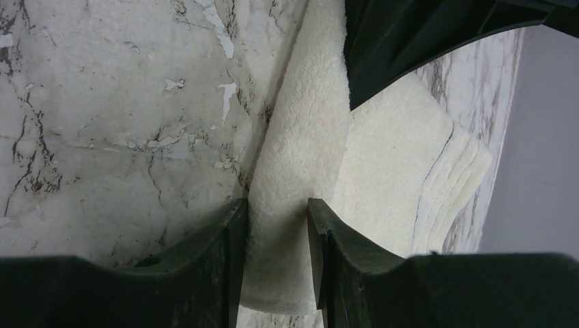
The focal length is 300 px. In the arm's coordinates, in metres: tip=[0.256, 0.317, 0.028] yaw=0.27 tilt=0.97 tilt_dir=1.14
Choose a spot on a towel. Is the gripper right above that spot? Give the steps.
Towel: at (384, 158)
Spot straight below the gripper: (278, 202)
Error right in the image: about 0.101 m
Error up in the image: about 0.010 m
Image right, in the arm's axes = (cos(yaw), sin(yaw)) = (cos(0.27), sin(0.27)) = (0.964, 0.267)
Image up, in the arm's axes = (-sin(yaw), cos(yaw)) = (-0.267, 0.964)
Move = error right * image right + error up * image up = 0.101 * (0.964, 0.267) + 0.010 * (-0.267, 0.964) = (0.095, 0.037) m
Target = tip + move = (0.256, 0.317) + (0.095, 0.037) = (0.351, 0.354) m
Length of the move = sqrt(0.095^2 + 0.037^2) = 0.102 m
Lined up (within 0.02 m)? 0.102 >= 0.02, so no
